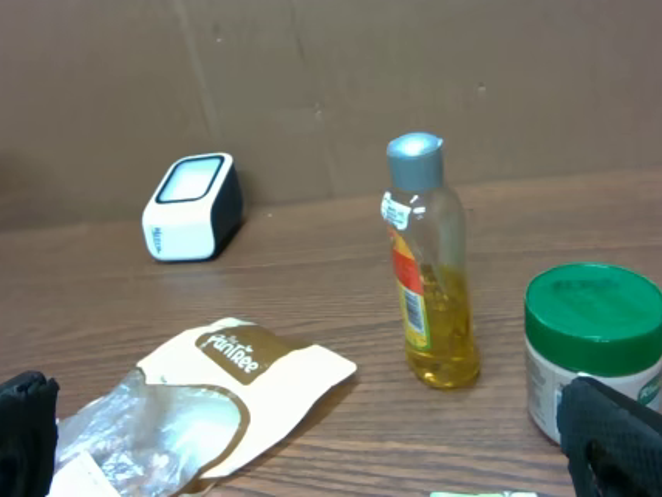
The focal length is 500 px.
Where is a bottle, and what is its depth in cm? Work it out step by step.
Position in the image: (423, 205)
Opposite edges: (394, 264), (465, 257)
Size in pixels = √((465 - 394)² + (264 - 257)²) = 71 px
True size ≈ 4.3 cm
Depth = focal length · true size / size in pixels = 500 · 4.3 / 71 = 30.3 cm
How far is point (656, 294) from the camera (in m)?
0.249
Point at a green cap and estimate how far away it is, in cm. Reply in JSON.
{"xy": [594, 304], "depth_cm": 25.2}
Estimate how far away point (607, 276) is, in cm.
26.8
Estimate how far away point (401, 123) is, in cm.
59.8
